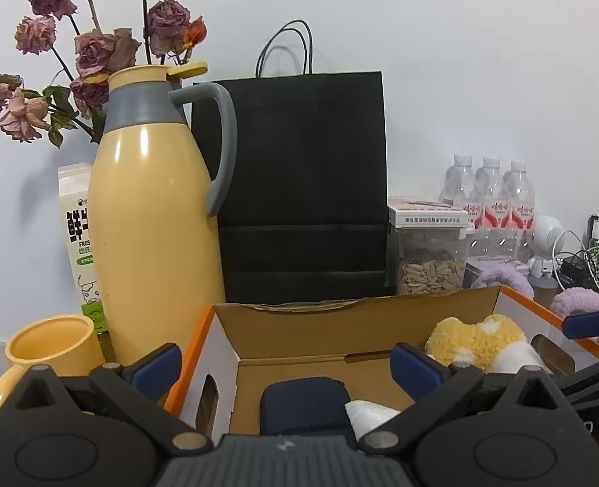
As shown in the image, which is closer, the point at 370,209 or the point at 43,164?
the point at 370,209

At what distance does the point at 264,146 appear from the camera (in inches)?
16.03

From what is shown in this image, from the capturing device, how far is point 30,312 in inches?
22.01

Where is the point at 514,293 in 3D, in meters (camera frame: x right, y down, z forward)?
(0.238, 0.050, 0.303)

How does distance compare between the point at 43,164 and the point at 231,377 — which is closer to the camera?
the point at 231,377

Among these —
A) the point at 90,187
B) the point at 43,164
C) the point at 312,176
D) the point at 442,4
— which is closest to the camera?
the point at 90,187

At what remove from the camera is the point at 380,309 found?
31.8 cm

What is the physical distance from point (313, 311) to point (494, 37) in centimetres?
60.9

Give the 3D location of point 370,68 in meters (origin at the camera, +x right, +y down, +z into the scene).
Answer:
(0.118, -0.289, 0.479)

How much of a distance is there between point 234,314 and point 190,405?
0.131 m

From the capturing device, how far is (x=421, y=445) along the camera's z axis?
0.175 feet

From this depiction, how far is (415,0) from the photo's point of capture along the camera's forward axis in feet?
1.457

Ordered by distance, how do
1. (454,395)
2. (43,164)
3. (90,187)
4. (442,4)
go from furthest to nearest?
(43,164) > (442,4) > (90,187) > (454,395)

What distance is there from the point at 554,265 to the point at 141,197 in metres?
0.665

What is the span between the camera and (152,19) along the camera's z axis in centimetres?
28.3

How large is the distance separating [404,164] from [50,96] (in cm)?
55.6

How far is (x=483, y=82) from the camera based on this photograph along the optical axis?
0.479 meters

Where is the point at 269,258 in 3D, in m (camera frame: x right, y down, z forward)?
(-0.039, 0.020, 0.430)

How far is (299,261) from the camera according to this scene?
0.430 m

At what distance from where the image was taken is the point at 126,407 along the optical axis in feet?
0.214

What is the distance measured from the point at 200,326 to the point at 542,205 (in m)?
0.656

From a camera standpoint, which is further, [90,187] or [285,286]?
[285,286]

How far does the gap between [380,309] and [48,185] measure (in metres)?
0.633
